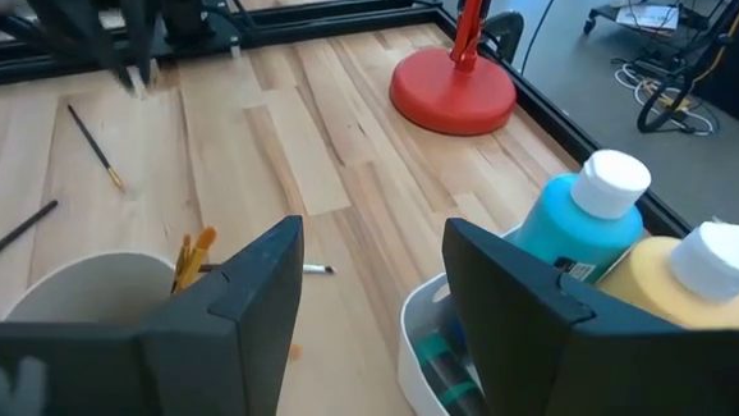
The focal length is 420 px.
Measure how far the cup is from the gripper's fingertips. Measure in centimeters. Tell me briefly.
17.2 cm away.
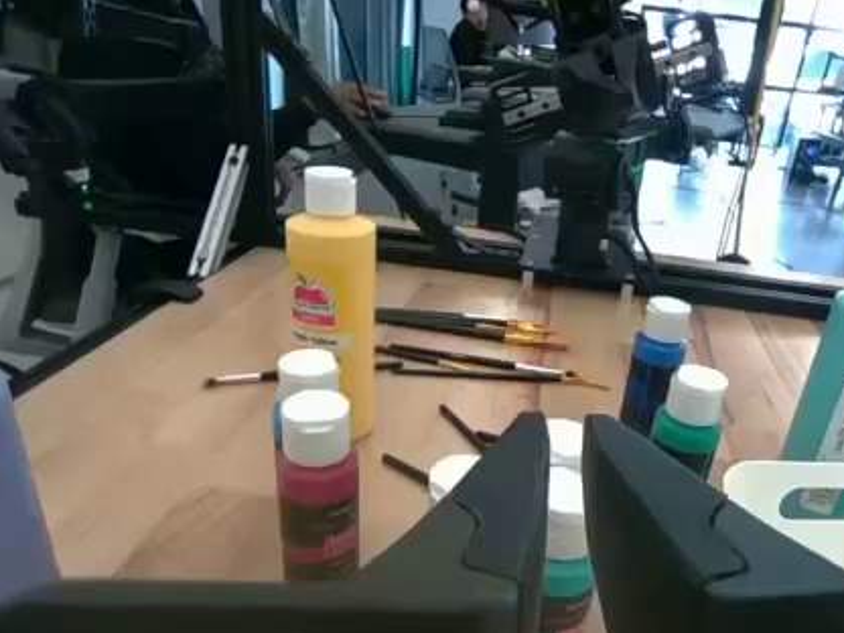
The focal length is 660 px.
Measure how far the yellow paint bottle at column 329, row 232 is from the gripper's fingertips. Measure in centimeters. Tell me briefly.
27.9 cm away.
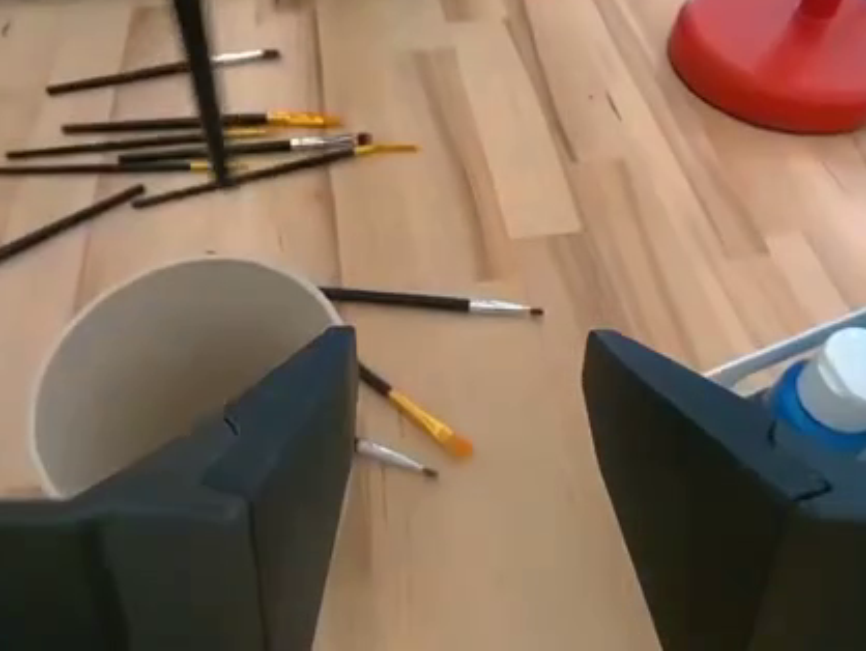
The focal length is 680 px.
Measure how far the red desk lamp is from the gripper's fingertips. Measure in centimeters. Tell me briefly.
41.4 cm away.
